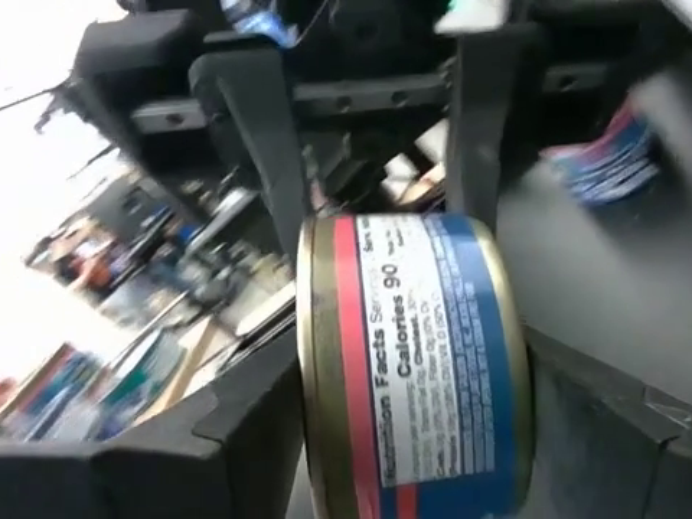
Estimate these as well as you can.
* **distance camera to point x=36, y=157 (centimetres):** 412.4
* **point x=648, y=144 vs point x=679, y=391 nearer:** point x=679, y=391
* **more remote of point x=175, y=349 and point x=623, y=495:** point x=175, y=349
